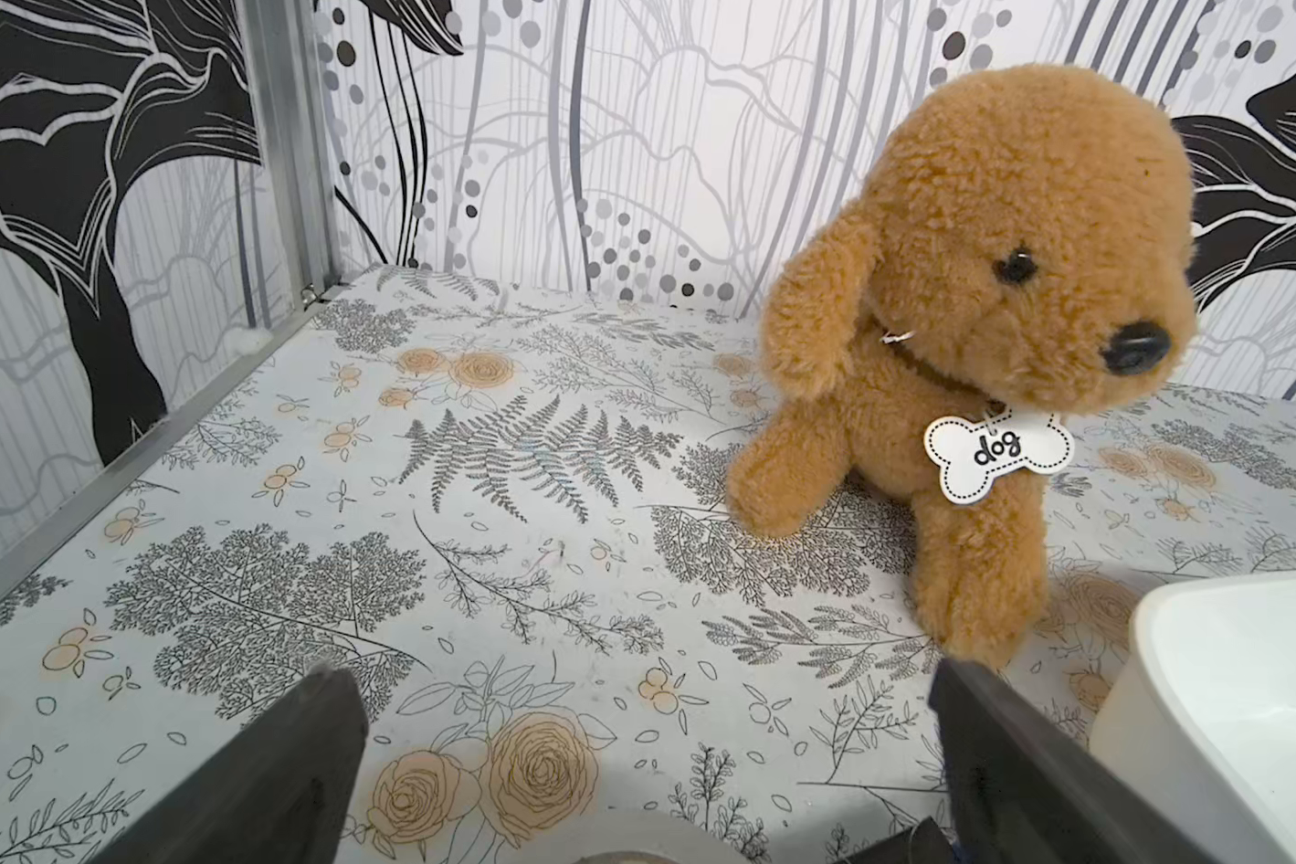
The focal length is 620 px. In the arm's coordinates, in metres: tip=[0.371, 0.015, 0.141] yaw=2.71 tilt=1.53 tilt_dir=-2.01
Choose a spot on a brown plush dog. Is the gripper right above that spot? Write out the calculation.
Brown plush dog: at (1010, 240)
Spot straight below the gripper: below the picture
Error right in the picture ~ 0.129 m
Error up in the picture ~ 0.148 m
Picture right, in the arm's axes = (cos(yaw), sin(yaw)) = (cos(2.71), sin(2.71)) = (-0.908, 0.418)
Picture up, in the arm's axes = (-sin(yaw), cos(yaw)) = (-0.418, -0.908)
Move = error right * picture right + error up * picture up = 0.129 * (-0.908, 0.418) + 0.148 * (-0.418, -0.908) = (-0.179, -0.080) m
Goal = tip + move = (0.371, 0.015) + (-0.179, -0.080) = (0.192, -0.065) m
Distance to move = sqrt((-0.179)**2 + (-0.080)**2) = 0.196 m
Lined up (within 0.02 m)? 0.196 >= 0.02, so no
